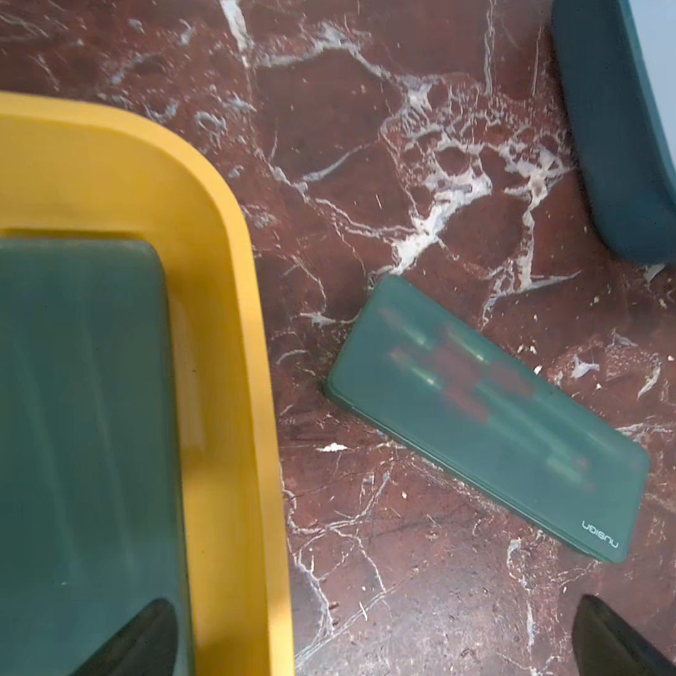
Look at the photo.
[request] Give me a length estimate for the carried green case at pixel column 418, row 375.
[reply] Roughly 7.8 inches
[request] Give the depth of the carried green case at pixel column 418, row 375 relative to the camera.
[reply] Roughly 8.9 inches
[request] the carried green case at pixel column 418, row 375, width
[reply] Roughly 2.9 inches
